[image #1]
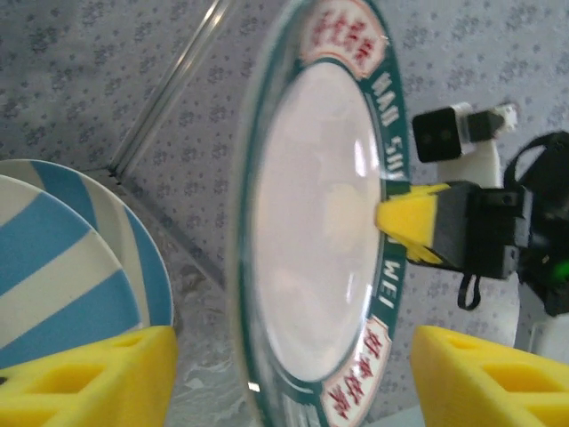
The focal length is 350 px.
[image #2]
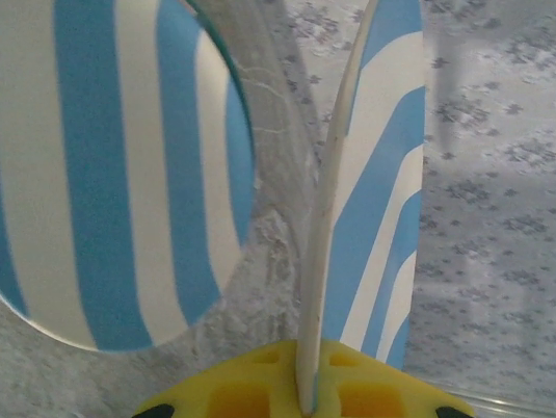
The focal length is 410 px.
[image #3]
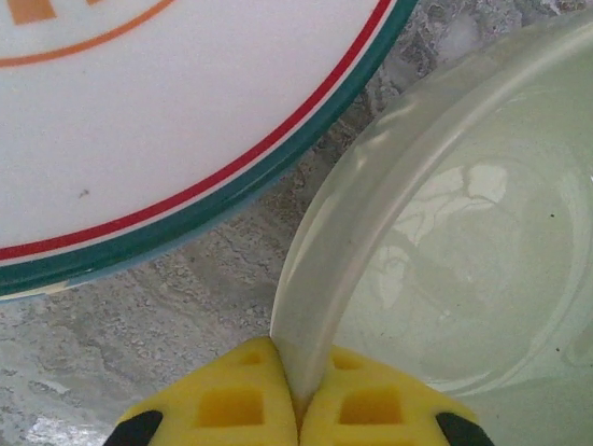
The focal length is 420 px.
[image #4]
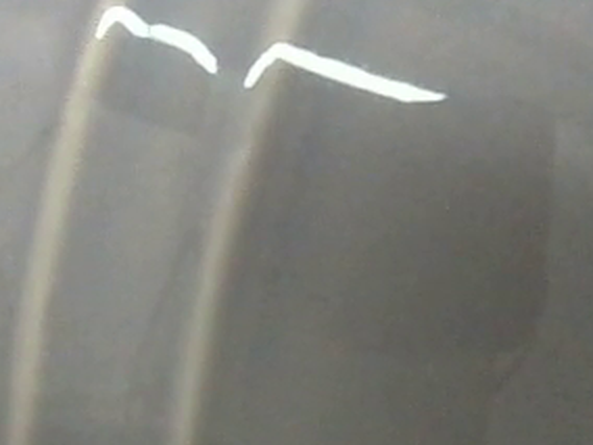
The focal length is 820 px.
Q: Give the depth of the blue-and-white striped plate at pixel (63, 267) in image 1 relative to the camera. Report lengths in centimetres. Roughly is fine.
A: I'd say 22 cm.
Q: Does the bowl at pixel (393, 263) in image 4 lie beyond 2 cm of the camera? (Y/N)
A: Y
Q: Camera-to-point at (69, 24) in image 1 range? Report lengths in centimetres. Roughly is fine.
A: Estimated at 54 cm.
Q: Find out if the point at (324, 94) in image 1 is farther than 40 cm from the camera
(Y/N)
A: N
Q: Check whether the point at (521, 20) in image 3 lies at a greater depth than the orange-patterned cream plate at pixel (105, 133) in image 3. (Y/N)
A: Y
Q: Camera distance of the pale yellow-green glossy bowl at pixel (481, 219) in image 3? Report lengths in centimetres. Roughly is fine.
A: Approximately 14 cm.
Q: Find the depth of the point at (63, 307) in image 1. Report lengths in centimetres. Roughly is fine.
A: The point at (63, 307) in image 1 sits about 22 cm away.
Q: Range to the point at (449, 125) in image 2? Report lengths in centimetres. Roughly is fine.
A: 42 cm.
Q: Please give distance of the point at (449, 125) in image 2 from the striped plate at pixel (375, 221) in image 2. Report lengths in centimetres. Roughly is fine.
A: Around 32 cm, point to point.
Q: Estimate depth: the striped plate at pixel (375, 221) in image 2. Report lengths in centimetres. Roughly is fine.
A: The camera is 15 cm from the striped plate at pixel (375, 221) in image 2.
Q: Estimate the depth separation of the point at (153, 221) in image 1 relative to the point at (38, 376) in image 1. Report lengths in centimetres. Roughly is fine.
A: 80 cm more distance.
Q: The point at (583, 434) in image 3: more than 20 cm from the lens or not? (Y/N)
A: N
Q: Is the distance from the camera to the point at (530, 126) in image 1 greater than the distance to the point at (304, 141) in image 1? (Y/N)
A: Y
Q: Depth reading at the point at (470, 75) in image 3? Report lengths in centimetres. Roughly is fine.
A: It's 7 cm away.
